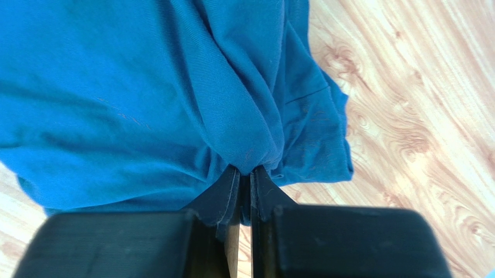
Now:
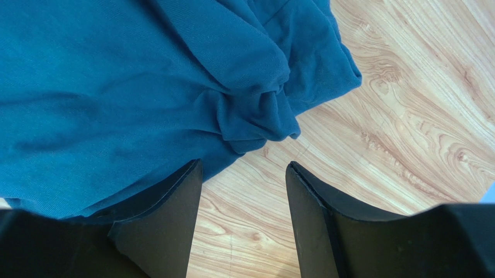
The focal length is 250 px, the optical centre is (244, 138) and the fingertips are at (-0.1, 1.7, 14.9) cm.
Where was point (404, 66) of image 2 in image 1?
[433, 141]
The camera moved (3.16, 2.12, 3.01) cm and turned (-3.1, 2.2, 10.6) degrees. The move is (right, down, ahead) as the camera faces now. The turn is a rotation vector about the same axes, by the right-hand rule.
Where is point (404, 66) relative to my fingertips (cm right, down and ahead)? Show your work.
In image 1: (433, 141)
Lens distortion: small
Corrected for the turn = (433, 141) rotated by (3.1, -2.2, -10.6) degrees = (415, 94)
Shift in y = 94 - 66 = 28 px
Pixels from centre = 94 - 138 = -44 px
Depth = (focal length * move down - pixels from centre * move ahead) / shift = (250 * 2.12 - (-44) * 3.01) / 28 = (530 - (-132.44)) / 28 = 662.44 / 28 = 23.7 cm
Right of the camera ≈ 15.4 cm
Down from the camera ≈ -6.8 cm
Offset = (right, down, depth) - fingertips = (15.4, -6.8, 23.7) - (-0.1, 1.7, 14.9) = (15.5, -8.5, 8.8) cm
Between the fingers? no
